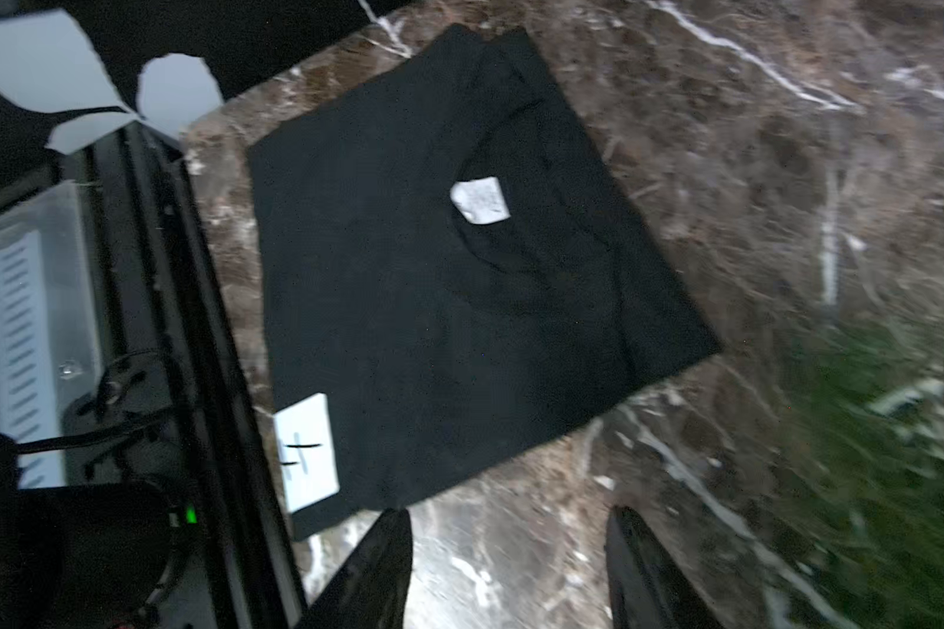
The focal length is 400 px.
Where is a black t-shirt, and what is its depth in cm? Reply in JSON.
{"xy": [471, 336], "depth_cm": 21.9}
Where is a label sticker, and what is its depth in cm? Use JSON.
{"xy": [302, 429], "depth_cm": 22.7}
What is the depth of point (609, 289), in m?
0.223
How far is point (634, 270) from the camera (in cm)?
22.7
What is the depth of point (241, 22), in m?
0.324
